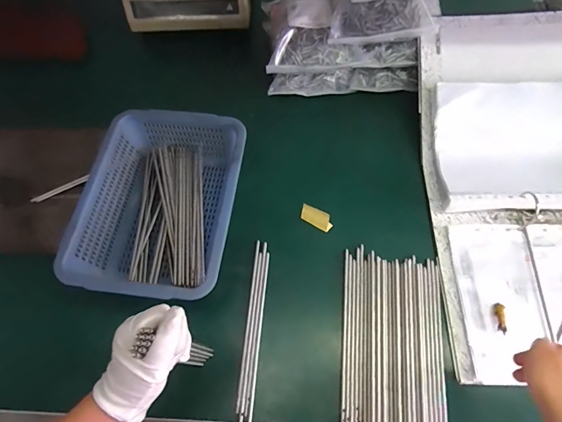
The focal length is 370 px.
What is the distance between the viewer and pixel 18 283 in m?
0.59

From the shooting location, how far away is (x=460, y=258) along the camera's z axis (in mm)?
577

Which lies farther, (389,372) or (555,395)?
(389,372)

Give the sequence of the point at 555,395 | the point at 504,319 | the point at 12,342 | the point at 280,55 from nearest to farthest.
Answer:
1. the point at 555,395
2. the point at 504,319
3. the point at 12,342
4. the point at 280,55

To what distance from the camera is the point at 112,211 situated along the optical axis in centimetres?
60.0

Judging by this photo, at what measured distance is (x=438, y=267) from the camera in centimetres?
58.0

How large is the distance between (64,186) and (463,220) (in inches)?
26.10

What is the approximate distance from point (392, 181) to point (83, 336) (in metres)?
0.61

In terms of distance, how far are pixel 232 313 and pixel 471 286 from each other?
365 mm

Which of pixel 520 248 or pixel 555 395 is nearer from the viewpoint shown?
pixel 555 395

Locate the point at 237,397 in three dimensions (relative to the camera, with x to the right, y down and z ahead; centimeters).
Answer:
(-6.0, 25.8, 51.1)

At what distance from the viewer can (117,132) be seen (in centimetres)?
60.4

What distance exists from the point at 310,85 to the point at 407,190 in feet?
0.92

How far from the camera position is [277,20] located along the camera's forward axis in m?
0.72

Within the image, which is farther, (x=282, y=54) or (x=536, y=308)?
(x=282, y=54)

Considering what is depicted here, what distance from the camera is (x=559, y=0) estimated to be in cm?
71.7

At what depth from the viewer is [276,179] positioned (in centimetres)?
69.6

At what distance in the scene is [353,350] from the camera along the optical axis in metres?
0.54

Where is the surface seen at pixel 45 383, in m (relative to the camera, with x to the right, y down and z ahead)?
(-0.376, 0.276, 0.591)

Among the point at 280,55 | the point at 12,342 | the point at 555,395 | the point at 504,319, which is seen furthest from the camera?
the point at 280,55

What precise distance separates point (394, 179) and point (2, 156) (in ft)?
2.46

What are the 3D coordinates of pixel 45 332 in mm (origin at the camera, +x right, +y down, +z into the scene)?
(-371, 191, 582)

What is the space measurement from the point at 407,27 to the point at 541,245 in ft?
1.40
